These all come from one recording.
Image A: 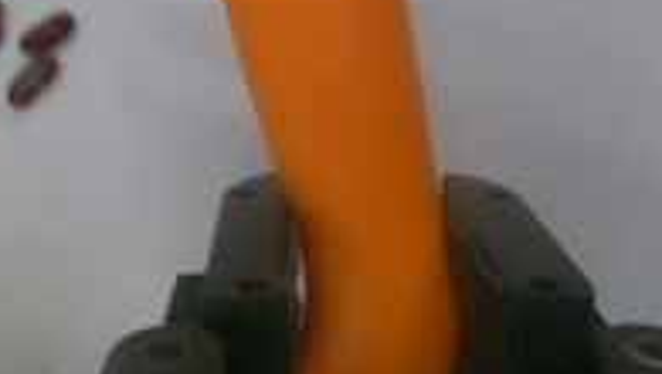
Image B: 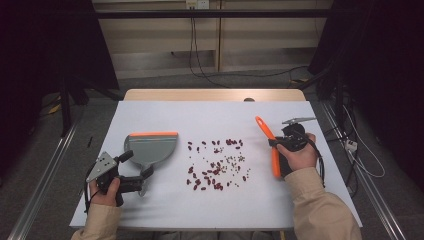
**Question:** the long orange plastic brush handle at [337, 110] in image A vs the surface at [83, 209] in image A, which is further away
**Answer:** surface at [83, 209] in image A

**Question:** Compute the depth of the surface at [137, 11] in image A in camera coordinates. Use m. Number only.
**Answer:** 0.181

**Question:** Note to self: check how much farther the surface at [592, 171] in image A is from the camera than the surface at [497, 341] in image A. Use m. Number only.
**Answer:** 0.080

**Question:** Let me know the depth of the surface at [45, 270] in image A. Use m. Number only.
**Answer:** 0.154

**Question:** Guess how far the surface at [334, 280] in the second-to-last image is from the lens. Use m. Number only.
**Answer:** 0.088

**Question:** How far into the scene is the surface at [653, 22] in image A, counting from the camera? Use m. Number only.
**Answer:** 0.171

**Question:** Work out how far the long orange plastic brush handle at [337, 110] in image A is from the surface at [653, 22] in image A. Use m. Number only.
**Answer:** 0.120

